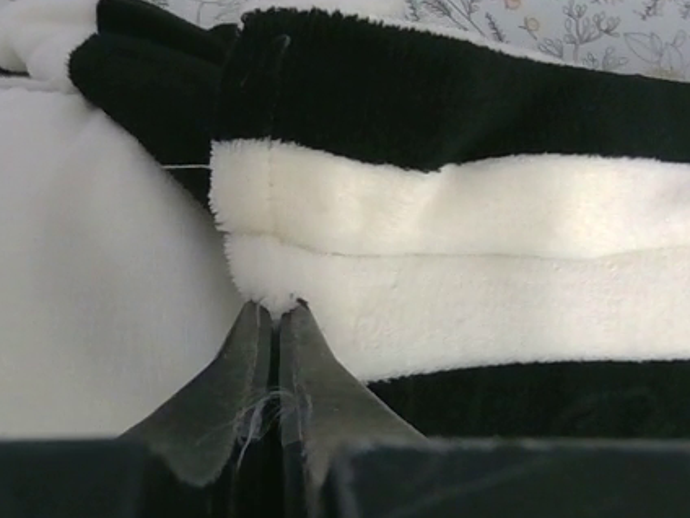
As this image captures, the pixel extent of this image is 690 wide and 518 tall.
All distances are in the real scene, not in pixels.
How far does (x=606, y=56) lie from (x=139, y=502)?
16.58 inches

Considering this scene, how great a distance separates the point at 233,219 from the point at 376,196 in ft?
0.128

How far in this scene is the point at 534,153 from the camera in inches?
8.21

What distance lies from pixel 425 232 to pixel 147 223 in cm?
7.8

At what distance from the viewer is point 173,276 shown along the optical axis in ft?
0.618

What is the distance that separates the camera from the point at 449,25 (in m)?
0.378

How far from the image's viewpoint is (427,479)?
0.110ft

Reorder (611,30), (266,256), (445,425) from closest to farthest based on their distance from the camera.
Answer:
1. (266,256)
2. (445,425)
3. (611,30)

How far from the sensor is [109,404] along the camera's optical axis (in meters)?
0.179

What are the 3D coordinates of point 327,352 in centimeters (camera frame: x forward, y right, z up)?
(11.2, -0.3, -1.5)

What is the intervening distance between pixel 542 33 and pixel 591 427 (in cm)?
24.6

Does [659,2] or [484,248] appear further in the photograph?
[659,2]

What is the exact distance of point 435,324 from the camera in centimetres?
19.8

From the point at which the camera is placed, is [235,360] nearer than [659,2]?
Yes

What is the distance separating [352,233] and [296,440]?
4.39 inches

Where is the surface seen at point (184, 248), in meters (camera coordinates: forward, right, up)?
(0.191, -0.044, 0.003)

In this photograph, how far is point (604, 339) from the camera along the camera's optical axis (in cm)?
22.1

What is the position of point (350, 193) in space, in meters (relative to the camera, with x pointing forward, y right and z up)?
(0.184, 0.001, 0.017)

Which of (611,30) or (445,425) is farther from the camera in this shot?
(611,30)

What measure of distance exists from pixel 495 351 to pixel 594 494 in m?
0.176

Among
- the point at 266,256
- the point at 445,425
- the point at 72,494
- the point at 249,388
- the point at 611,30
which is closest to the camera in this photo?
the point at 72,494

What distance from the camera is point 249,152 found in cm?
17.4

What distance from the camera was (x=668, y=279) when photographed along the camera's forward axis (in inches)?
9.09
